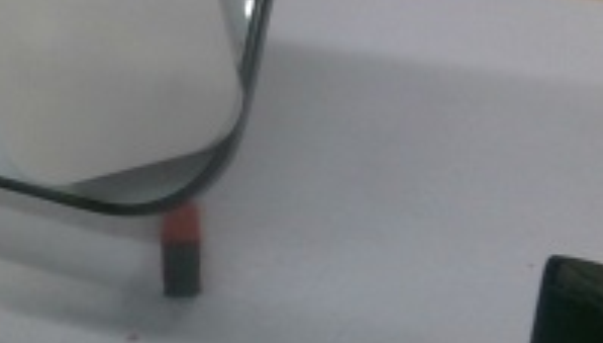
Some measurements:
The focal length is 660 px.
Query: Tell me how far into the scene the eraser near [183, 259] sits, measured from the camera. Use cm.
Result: Roughly 19 cm.
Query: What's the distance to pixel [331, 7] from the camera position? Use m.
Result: Pixel [331, 7] sits about 0.35 m away.
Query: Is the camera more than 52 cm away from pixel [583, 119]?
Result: No
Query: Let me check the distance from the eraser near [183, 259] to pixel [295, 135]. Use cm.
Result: roughly 9 cm
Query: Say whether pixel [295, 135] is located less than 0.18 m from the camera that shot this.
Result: No
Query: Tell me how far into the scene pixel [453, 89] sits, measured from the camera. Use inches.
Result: Estimated at 12 in.
